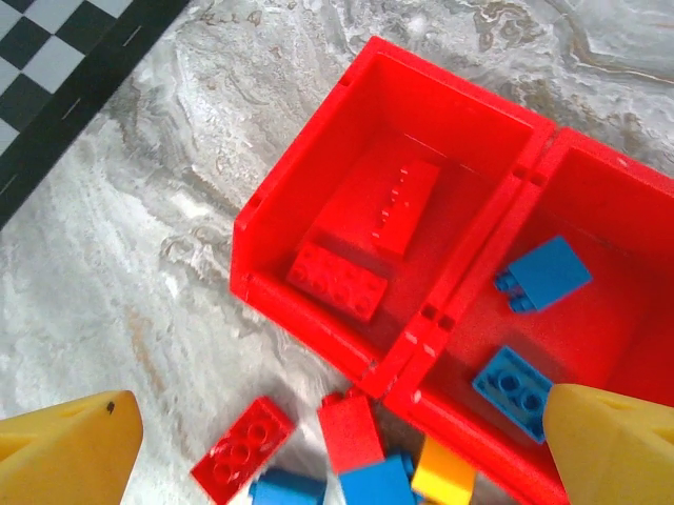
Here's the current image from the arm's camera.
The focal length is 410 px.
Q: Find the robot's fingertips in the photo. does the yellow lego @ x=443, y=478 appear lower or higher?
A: The yellow lego @ x=443, y=478 is lower in the photo.
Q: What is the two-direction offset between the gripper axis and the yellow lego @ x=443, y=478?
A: Go 2.3 inches to the right and 5.5 inches down.
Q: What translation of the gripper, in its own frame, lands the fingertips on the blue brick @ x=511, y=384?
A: The TCP reaches the blue brick @ x=511, y=384 after a tool-frame translation of 4.0 inches to the right, 4.1 inches down and 4.6 inches forward.
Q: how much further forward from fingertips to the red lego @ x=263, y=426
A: 4.7 inches from the fingertips.
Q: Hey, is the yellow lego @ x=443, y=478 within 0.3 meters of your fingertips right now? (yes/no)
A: yes
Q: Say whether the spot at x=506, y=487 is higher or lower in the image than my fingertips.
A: The spot at x=506, y=487 is lower in the image.
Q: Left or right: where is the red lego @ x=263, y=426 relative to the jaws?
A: The red lego @ x=263, y=426? left.
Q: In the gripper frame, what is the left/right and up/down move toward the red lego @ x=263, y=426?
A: The sideways and vertical offset from the gripper's axis to the red lego @ x=263, y=426 is 1.9 inches to the left and 5.5 inches down.
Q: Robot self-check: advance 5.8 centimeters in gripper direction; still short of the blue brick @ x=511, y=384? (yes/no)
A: yes
